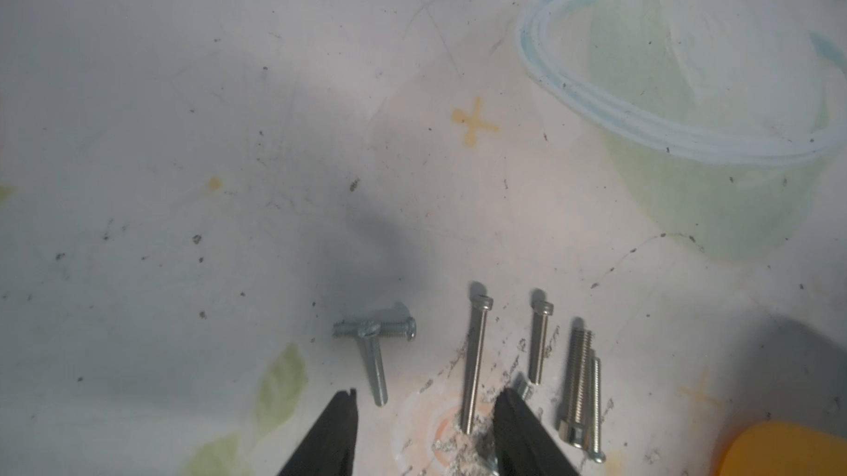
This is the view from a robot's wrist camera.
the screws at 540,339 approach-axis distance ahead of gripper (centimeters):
4.4
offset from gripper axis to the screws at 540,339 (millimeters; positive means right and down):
[54, 27]
